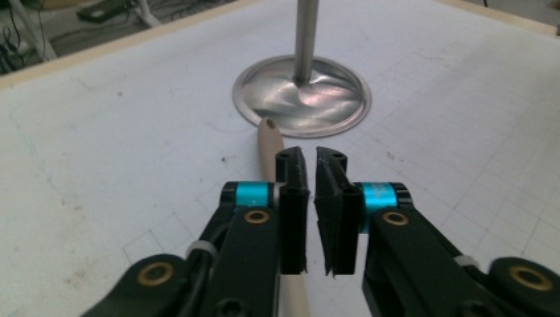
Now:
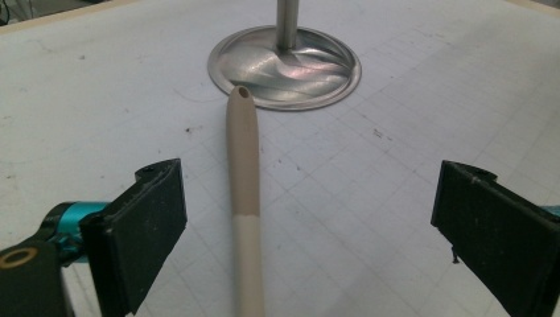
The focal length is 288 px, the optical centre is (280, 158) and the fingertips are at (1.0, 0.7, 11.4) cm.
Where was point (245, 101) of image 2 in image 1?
[272, 131]
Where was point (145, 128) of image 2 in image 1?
[186, 159]
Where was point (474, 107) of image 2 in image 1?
[475, 127]
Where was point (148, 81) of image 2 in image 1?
[181, 114]
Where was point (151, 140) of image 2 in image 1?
[192, 170]
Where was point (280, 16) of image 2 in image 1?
[299, 53]
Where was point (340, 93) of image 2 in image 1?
[354, 119]
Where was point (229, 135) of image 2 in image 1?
[262, 164]
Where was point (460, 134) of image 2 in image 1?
[463, 153]
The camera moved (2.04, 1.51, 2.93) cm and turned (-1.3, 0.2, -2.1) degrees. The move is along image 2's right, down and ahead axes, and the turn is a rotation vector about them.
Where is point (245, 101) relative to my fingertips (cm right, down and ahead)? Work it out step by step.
Match in image 1: (272, 131)
Lens distortion: small
Without the rotation = (272, 131) rotated by (1.3, -0.2, 2.1) degrees = (272, 124)
Disparity in x = 272 − 245 = 27 px
Pixels from centre = 272 − 280 = -8 px
Depth = (focal length × move right − pixels from centre × move ahead) / disparity = (288 × 2.04 − (-8) × 2.93) / 27 = (587.52 − (-23.44)) / 27 = 610.96 / 27 = 22.6 cm
Right of the camera = (x − centre x) × depth / focal length = (245 − 280) × 22.6 / 288 = -2.7 cm
Down from the camera = (y − centre y) × depth / focal length = (101 − 158) × 22.6 / 288 = -4.5 cm
From the fingertips = (right, down, depth) − fingertips = (-2.7, -4.5, 22.6) − (1.0, 0.7, 11.4) = (-3.7, -5.2, 11.2) cm
If I closed now, would that point be between the fingertips? no
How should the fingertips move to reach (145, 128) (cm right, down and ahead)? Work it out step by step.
Match in image 1: (186, 159)
Lens distortion: small
Without the rotation = (186, 159) rotated by (1.3, -0.2, 2.1) degrees = (185, 149)
Disparity in x = 185 − 145 = 40 px
Pixels from centre = 185 − 280 = -95 px
Depth = (focal length × move right − pixels from centre × move ahead) / disparity = (288 × 2.04 − (-95) × 2.93) / 40 = (587.52 − (-278.35)) / 40 = 865.87 / 40 = 21.6 cm
Right of the camera = (x − centre x) × depth / focal length = (145 − 280) × 21.6 / 288 = -10.1 cm
Down from the camera = (y − centre y) × depth / focal length = (128 − 158) × 21.6 / 288 = -2.2 cm
From the fingertips = (right, down, depth) − fingertips = (-10.1, -2.2, 21.6) − (1.0, 0.7, 11.4) = (-11.1, -2.9, 10.2) cm
If I closed now, would that point be between the fingertips? no
